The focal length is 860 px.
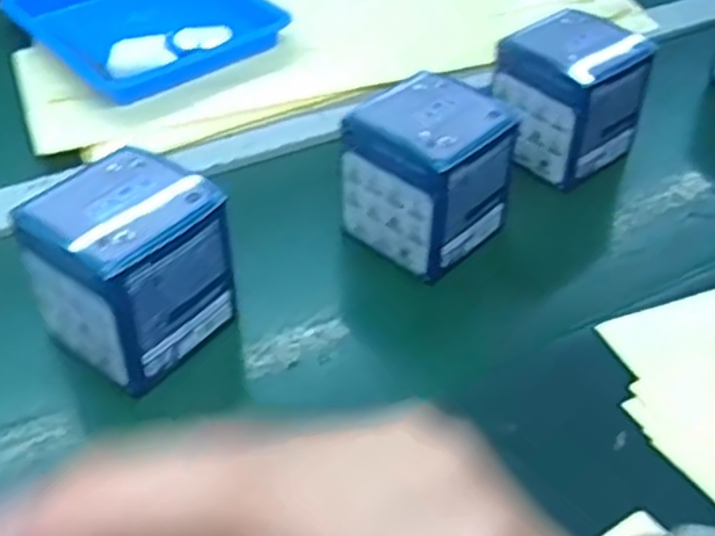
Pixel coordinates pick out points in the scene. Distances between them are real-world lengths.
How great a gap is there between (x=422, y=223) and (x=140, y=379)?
0.606ft

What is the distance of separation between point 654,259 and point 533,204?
0.302ft

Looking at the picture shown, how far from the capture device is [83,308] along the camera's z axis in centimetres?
46.2

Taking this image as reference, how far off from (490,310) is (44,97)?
1.232 ft

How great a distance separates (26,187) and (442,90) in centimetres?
28.8

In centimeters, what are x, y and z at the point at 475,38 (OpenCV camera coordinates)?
(12.2, -23.7, 87.8)

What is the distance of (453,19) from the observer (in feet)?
2.90

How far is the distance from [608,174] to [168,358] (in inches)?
13.42

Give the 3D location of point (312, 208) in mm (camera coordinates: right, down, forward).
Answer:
(-33, -45, 644)

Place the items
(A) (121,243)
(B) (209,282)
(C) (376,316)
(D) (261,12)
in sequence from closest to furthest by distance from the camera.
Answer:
1. (A) (121,243)
2. (B) (209,282)
3. (C) (376,316)
4. (D) (261,12)

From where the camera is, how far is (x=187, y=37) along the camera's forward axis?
27.09 inches

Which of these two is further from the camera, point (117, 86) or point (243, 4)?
point (243, 4)

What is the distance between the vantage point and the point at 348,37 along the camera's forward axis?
957 millimetres

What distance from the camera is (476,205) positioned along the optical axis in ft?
1.77

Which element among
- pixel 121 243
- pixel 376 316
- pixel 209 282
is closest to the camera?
pixel 121 243

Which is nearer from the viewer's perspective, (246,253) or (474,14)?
(246,253)

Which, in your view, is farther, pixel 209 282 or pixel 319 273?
pixel 319 273

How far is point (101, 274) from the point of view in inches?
16.59

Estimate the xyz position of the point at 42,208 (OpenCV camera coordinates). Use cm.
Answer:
(-16.2, -3.1, 45.1)

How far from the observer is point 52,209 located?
0.45m

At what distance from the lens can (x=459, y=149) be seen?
0.50 m

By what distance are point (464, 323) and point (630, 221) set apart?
5.50 inches

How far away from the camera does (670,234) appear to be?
604mm
